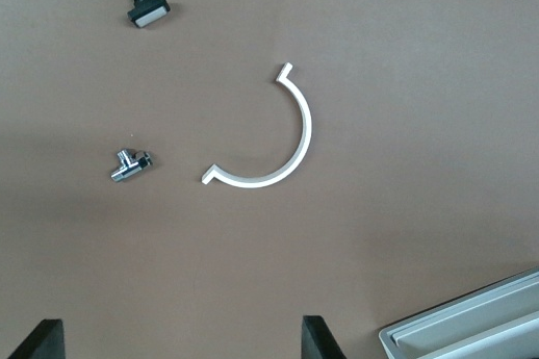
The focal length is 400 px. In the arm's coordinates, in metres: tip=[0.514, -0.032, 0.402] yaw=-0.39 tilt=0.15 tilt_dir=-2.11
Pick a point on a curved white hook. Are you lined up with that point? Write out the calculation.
Curved white hook: at (214, 172)
Going straight down, the gripper lands at: (209, 149)
Offset right in the image ≈ 0.007 m
Offset up in the image ≈ -0.028 m
Image right, in the arm's axes = (cos(yaw), sin(yaw)) = (cos(-0.39), sin(-0.39)) = (0.925, -0.380)
Image up, in the arm's axes = (-sin(yaw), cos(yaw)) = (0.380, 0.925)
Move = offset right × image right + offset up × image up = 0.007 × (0.925, -0.380) + (-0.028) × (0.380, 0.925) = (-0.004, -0.029) m
New position = tip + move = (0.514, -0.032) + (-0.004, -0.029) = (0.510, -0.061) m
Distance to move = √((-0.004)² + (-0.029)²) = 0.029 m
Lined up (within 0.02 m)? 0.029 ≥ 0.02, so no
